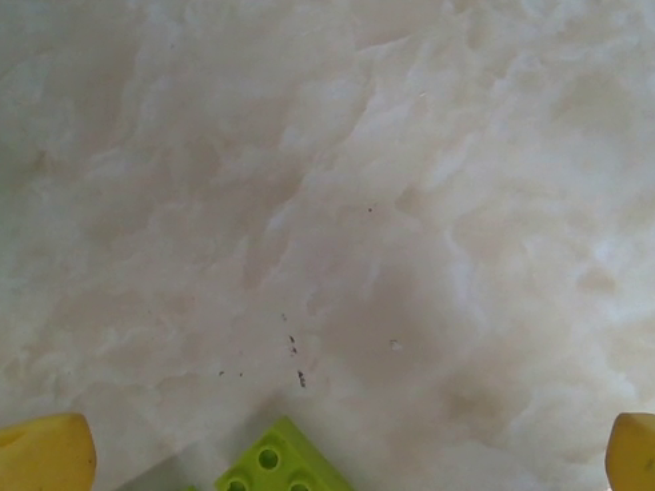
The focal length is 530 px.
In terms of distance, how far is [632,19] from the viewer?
0.206 metres

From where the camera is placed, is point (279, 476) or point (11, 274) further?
point (11, 274)

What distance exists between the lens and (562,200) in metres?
0.203

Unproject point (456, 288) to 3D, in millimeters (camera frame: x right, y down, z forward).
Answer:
(51, 17, 206)

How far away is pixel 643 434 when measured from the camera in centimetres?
8.3

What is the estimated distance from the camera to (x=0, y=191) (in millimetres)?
243

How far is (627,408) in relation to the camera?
191 mm

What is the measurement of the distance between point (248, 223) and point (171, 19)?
0.102 metres

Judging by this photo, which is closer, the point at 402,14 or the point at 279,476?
the point at 279,476

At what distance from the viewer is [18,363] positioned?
232 mm

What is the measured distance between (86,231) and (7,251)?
0.039 m

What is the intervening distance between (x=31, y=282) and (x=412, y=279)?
0.547 ft

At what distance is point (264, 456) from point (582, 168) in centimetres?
16.4

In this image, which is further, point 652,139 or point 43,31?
point 43,31

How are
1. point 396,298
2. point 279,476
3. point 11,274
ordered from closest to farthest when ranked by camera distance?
1. point 279,476
2. point 396,298
3. point 11,274

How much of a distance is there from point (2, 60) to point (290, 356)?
0.640ft

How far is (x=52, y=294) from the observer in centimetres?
23.3

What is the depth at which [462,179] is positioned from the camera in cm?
21.0

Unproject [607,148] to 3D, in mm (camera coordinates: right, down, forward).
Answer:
(111, -38, 202)

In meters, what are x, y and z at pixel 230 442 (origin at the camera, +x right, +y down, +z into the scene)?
(-0.039, 0.079, 0.213)

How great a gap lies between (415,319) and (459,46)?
11.5cm

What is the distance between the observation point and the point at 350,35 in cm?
22.5

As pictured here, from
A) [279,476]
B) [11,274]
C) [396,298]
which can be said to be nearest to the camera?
[279,476]
